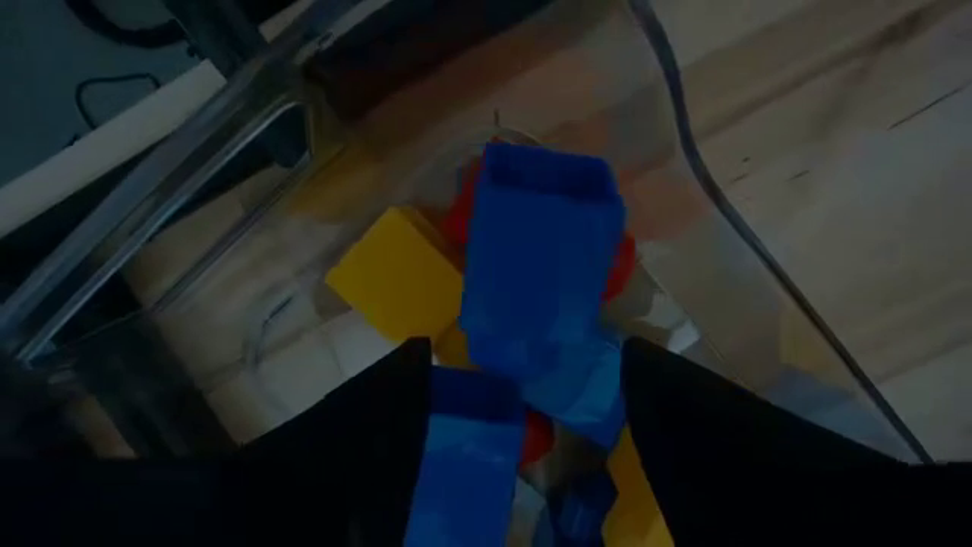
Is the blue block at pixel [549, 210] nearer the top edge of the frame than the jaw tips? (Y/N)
Y

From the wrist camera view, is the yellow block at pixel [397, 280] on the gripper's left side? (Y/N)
Y

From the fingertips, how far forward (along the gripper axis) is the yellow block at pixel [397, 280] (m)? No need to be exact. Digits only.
0.04

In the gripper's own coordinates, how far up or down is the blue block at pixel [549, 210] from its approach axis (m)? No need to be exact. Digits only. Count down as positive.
-0.03

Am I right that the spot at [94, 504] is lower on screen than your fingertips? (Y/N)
Y

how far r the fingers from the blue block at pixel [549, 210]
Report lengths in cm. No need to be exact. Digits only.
3

